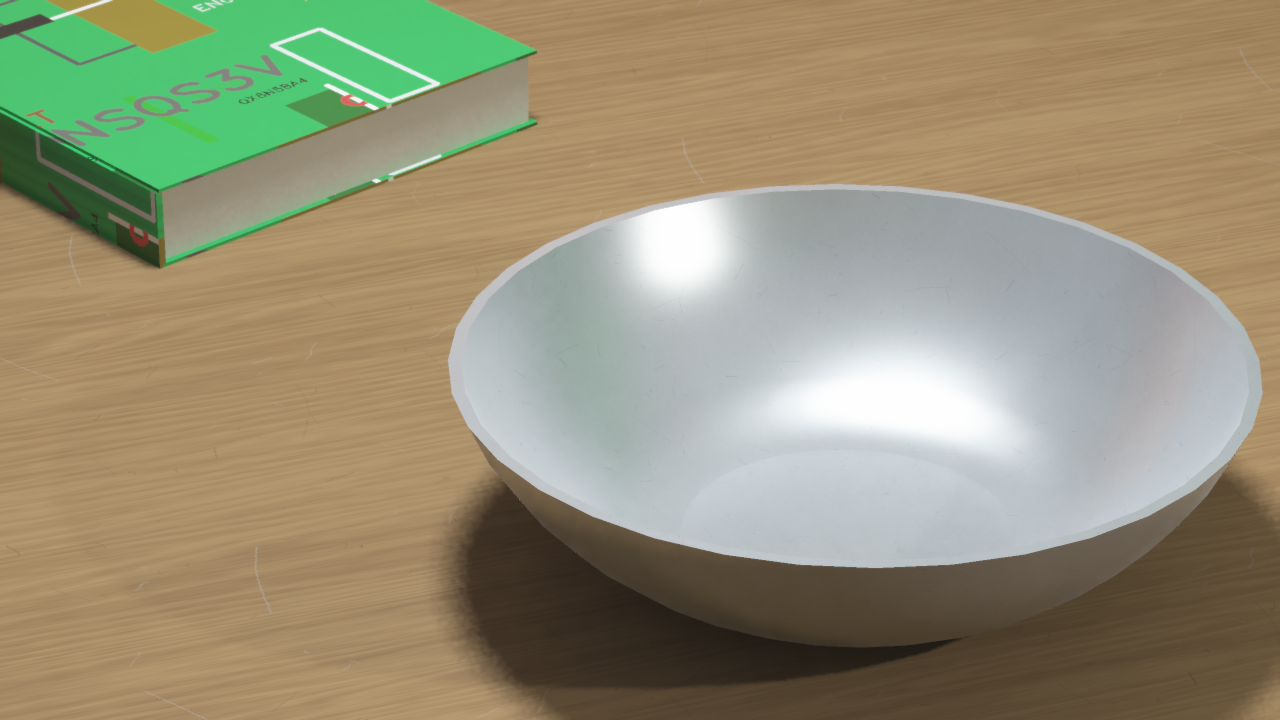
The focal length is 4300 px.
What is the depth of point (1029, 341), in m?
1.032
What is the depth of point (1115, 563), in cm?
92.1
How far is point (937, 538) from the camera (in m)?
0.988
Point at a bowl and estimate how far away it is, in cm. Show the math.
Pixel: (854, 406)
Endpoints: (455, 400), (1249, 431)
Apparent span = √((1249 - 455)² + (431 - 400)²) = 795 px
True span ≈ 17.5 cm
Depth = focal length × true span / apparent span = 4300 × 17.5 / 795 = 94.7 cm
